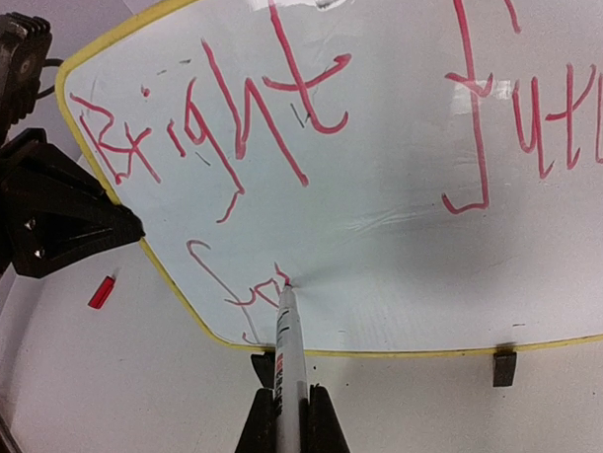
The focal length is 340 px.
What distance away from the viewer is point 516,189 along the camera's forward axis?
11.0cm

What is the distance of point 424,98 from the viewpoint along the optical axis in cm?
9.9

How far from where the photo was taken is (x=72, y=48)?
0.474 metres

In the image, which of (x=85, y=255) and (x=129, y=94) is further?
(x=85, y=255)

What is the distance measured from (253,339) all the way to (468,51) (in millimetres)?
207

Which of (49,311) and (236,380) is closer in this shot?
(236,380)

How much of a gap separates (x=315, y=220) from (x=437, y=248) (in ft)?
0.176

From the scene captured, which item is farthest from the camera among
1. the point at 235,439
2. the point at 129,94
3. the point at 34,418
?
the point at 34,418

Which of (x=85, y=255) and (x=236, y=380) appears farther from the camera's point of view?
(x=236, y=380)

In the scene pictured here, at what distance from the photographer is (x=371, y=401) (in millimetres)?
206

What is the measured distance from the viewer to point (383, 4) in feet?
0.271

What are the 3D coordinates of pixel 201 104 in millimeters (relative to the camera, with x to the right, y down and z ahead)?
(-37, -45, 117)

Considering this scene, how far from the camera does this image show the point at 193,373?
0.257 meters

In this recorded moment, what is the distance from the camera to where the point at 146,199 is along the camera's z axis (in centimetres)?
15.6

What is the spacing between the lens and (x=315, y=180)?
129mm

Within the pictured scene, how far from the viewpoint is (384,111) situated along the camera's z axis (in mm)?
105

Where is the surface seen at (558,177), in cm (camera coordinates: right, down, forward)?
(9.6, -1.8, 10.1)

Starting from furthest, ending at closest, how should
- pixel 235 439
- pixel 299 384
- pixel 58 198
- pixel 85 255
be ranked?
pixel 235 439 → pixel 85 255 → pixel 58 198 → pixel 299 384

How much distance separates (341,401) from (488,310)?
11.9cm

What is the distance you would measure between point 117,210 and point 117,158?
32 millimetres

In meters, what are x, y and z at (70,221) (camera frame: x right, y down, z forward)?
(-0.136, -0.003, 0.170)

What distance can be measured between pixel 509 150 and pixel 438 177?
0.028m
